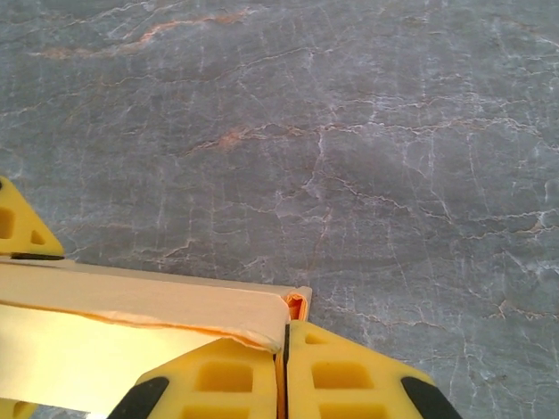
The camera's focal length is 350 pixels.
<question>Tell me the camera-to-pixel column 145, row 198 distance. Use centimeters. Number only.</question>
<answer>23.3</answer>
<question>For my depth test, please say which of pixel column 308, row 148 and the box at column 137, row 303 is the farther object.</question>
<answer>pixel column 308, row 148</answer>
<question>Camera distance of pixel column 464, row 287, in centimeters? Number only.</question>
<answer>19.6</answer>
